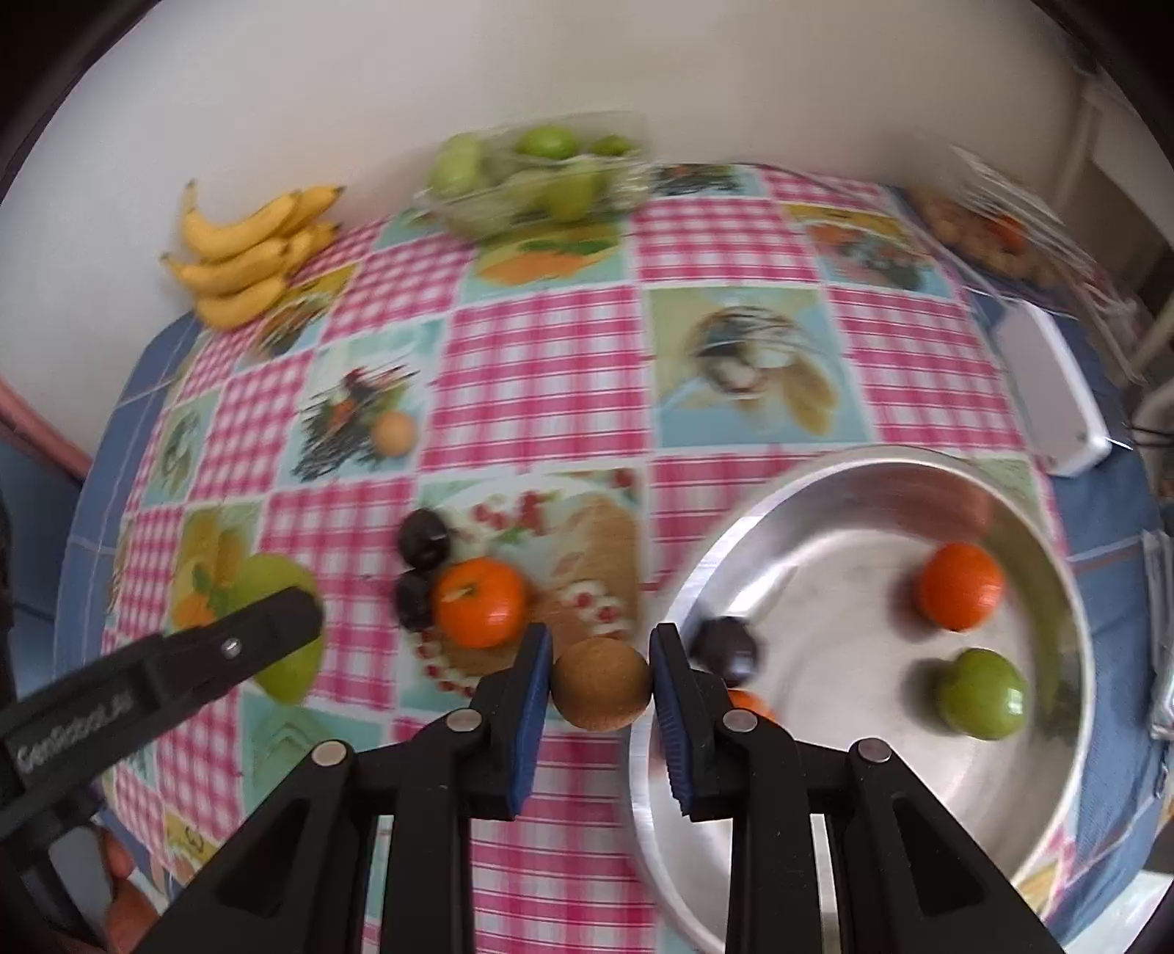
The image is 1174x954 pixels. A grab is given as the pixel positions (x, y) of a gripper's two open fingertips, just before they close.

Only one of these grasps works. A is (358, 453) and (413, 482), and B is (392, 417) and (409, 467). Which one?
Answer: B

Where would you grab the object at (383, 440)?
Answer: [[387, 404], [431, 470]]

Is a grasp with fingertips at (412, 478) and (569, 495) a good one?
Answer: No

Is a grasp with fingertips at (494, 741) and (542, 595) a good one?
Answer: No

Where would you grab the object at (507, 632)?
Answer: [[387, 572], [554, 596]]

